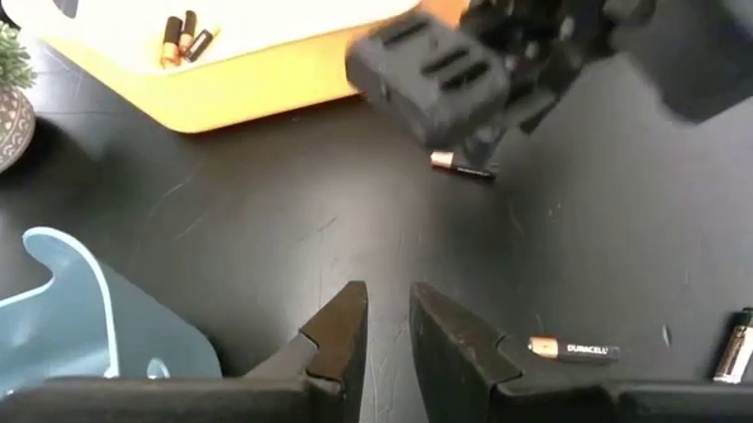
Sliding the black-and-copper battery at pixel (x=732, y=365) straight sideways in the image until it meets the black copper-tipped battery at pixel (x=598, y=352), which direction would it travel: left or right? left
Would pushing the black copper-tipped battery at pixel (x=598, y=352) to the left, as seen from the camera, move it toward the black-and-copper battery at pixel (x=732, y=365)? no
